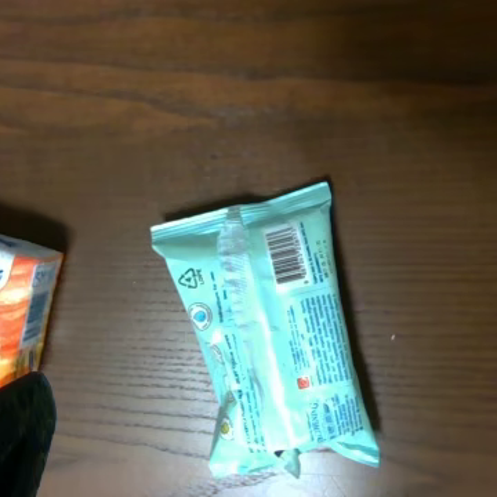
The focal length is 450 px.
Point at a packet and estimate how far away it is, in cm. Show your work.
Location: (246, 254)
Opposite edges: (239, 206), (289, 471)
Size in the image = sqrt((289 - 239)^2 + (471 - 206)^2) = 270 px
Actual size ≈ 12.9 cm
Distance = focal length * actual size / size in the image = 450 * 12.9 / 270 = 21.5 cm
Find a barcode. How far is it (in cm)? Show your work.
Location: (283, 243)
Opposite edges: (279, 228), (292, 280)
Size in the image = sqrt((292 - 279)^2 + (280 - 228)^2) = 54 px
Actual size ≈ 2.4 cm
Distance = focal length * actual size / size in the image = 450 * 2.4 / 54 = 20.0 cm
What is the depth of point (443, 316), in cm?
21.2
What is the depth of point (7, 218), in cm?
23.3
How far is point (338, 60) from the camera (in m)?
0.203
